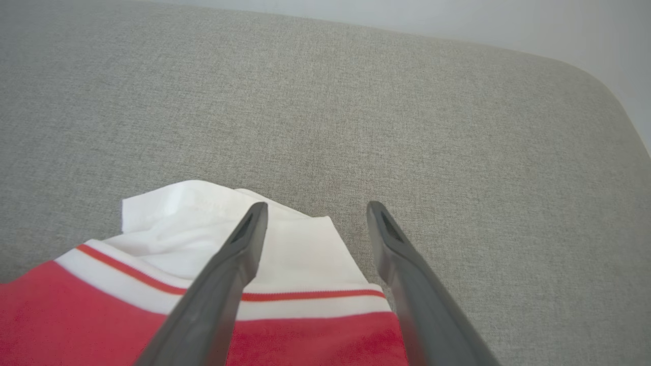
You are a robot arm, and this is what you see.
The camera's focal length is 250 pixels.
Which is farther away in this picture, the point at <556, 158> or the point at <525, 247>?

the point at <556, 158>

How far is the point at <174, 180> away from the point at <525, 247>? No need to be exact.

roughly 0.23 metres

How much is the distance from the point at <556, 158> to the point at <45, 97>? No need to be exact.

roughly 0.39 metres

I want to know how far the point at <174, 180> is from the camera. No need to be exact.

roughly 0.15 metres

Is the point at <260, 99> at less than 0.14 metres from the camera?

no

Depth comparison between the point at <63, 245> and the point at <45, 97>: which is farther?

the point at <45, 97>

